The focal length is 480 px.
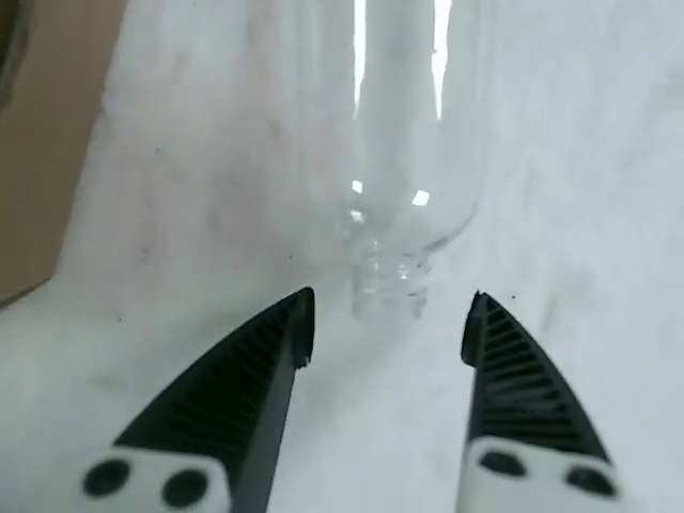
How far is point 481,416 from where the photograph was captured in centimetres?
9.0

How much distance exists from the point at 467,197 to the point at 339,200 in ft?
0.132

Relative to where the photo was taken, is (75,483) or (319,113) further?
(319,113)

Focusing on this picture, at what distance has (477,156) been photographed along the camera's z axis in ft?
0.488

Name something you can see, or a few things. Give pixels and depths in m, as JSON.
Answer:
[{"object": "uncapped bottle", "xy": [402, 160], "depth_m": 0.146}]

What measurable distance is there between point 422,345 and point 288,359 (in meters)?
0.050

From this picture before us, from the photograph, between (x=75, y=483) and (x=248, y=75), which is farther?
(x=248, y=75)

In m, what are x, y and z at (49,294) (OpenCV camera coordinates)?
(-0.082, 0.010, 0.131)

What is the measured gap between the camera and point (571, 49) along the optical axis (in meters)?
0.150

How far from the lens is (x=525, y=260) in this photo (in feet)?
0.506

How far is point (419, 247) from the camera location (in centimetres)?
14.9

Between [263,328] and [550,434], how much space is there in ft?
0.223

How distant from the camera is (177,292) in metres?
0.137

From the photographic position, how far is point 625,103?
155 mm

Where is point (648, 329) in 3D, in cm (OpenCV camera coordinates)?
(10.1, 2.5, 16.5)

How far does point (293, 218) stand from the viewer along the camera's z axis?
0.141 metres

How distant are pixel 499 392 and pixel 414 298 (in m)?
0.057

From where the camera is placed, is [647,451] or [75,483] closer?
[75,483]
